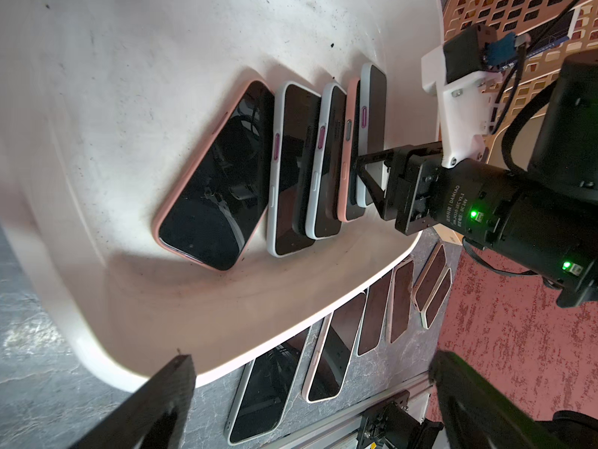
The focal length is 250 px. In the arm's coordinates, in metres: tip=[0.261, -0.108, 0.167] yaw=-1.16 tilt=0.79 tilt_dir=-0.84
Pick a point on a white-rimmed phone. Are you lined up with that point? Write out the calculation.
White-rimmed phone: at (323, 225)
Spot straight below the gripper: (187, 259)
Offset right in the picture ~ 0.134 m
Offset up in the picture ~ 0.005 m
Picture right, in the arm's axes = (cos(yaw), sin(yaw)) = (cos(-1.16), sin(-1.16)) = (0.399, -0.917)
Picture up, in the arm's axes = (-sin(yaw), cos(yaw)) = (0.917, 0.399)
Move = offset right * picture right + offset up * picture up = 0.134 * (0.399, -0.917) + 0.005 * (0.917, 0.399) = (0.058, -0.121) m
New position = tip + move = (0.261, -0.108) + (0.058, -0.121) = (0.319, -0.229) m
Length of the move = sqrt(0.058**2 + (-0.121)**2) = 0.134 m
Lined up (within 0.02 m)? 0.134 >= 0.02, so no
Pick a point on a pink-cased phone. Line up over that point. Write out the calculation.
Pink-cased phone: at (201, 152)
Spot straight below the gripper: (187, 259)
Offset right in the picture ~ 0.020 m
Offset up in the picture ~ 0.076 m
Picture right, in the arm's axes = (cos(yaw), sin(yaw)) = (cos(-1.16), sin(-1.16)) = (0.399, -0.917)
Picture up, in the arm's axes = (-sin(yaw), cos(yaw)) = (0.917, 0.399)
Move = offset right * picture right + offset up * picture up = 0.020 * (0.399, -0.917) + 0.076 * (0.917, 0.399) = (0.078, 0.012) m
New position = tip + move = (0.261, -0.108) + (0.078, 0.012) = (0.339, -0.096) m
Length of the move = sqrt(0.078**2 + 0.012**2) = 0.079 m
Lined up to begin with (within 0.02 m)? 0.079 >= 0.02, so no
